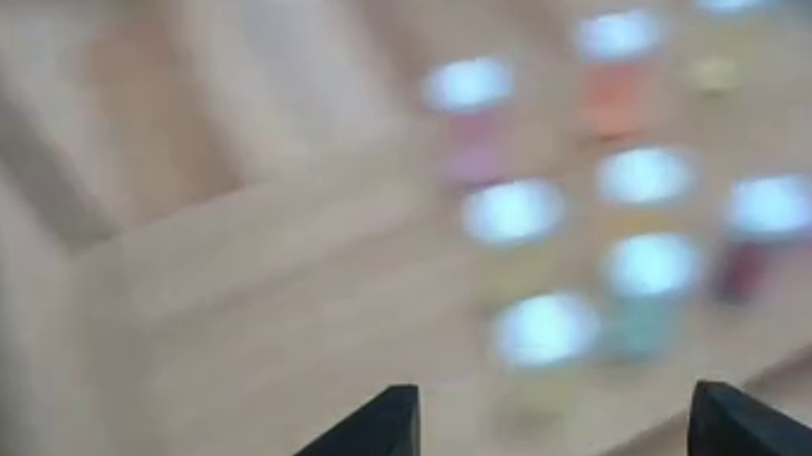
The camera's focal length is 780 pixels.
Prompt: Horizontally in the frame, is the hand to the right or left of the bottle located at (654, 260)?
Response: left

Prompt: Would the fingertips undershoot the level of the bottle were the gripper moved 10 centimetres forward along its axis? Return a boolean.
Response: true

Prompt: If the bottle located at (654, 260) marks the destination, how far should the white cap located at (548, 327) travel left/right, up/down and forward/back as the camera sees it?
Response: 4.0 centimetres to the right, 2.4 centimetres up, 1.5 centimetres forward

